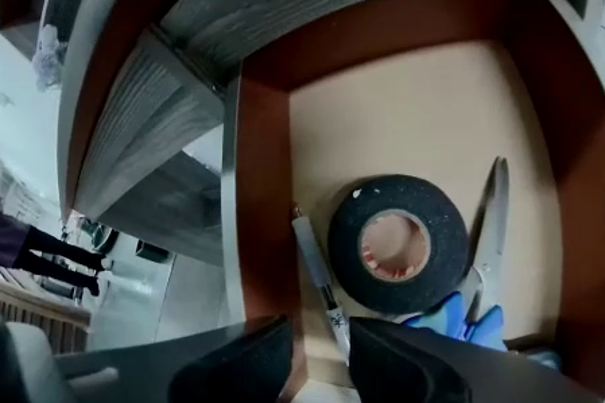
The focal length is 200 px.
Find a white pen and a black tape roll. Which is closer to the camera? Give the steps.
White pen: at (314, 262), depth ≈ 12.5 cm
Black tape roll: at (400, 194), depth ≈ 9.5 cm
Comparison: 9.5 < 12.5
Closer to the camera: black tape roll
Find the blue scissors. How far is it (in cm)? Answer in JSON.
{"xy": [470, 314], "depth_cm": 8.3}
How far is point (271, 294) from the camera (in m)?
0.110
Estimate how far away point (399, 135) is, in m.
0.115
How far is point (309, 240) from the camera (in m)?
0.128
